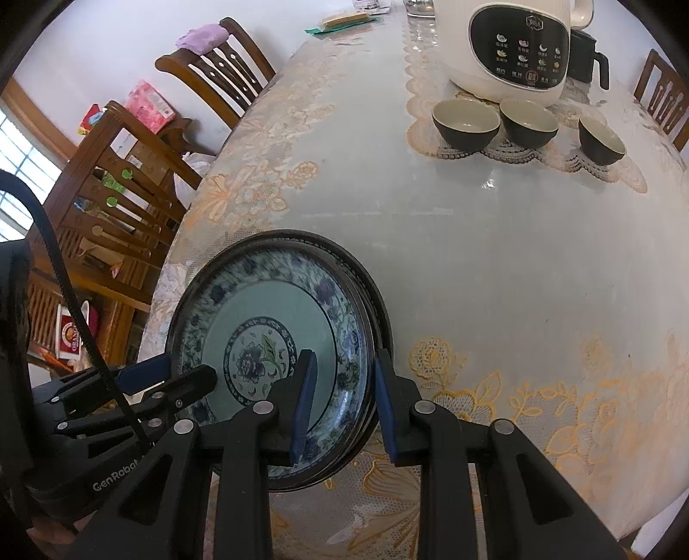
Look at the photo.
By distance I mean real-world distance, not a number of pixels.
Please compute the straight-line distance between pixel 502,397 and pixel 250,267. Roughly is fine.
0.18 meters
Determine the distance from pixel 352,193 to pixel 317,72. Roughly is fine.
0.33 meters
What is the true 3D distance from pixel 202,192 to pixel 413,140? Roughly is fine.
0.25 meters
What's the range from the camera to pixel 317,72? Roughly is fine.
0.34 meters
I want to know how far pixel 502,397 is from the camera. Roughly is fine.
0.13 meters
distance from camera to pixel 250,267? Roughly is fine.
0.16 meters
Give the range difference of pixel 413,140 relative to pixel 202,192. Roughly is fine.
-0.06 meters
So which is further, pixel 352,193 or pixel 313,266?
Pixel 352,193
